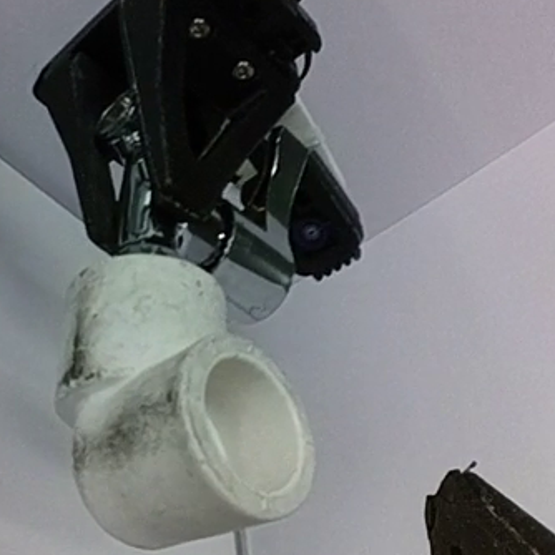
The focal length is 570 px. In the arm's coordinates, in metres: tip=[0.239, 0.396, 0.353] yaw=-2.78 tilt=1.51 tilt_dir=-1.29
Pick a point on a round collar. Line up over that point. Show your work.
Round collar: pixel (188, 407)
Going straight down, the gripper lands at: (215, 515)
Offset right in the image ≈ -0.025 m
Offset up in the image ≈ 0.002 m
Image right, in the arm's axes = (cos(yaw), sin(yaw)) = (cos(-2.78), sin(-2.78)) = (-0.935, -0.354)
Image up, in the arm's axes = (-sin(yaw), cos(yaw)) = (0.354, -0.935)
Move = offset right * image right + offset up * image up = -0.025 * (-0.935, -0.354) + 0.002 * (0.354, -0.935) = (0.024, 0.007) m
New position = tip + move = (0.239, 0.396) + (0.024, 0.007) = (0.263, 0.403) m
Length of the move = sqrt(0.024^2 + 0.007^2) = 0.025 m
Lined up before moving (within 0.02 m)? 0.025 >= 0.02, so no
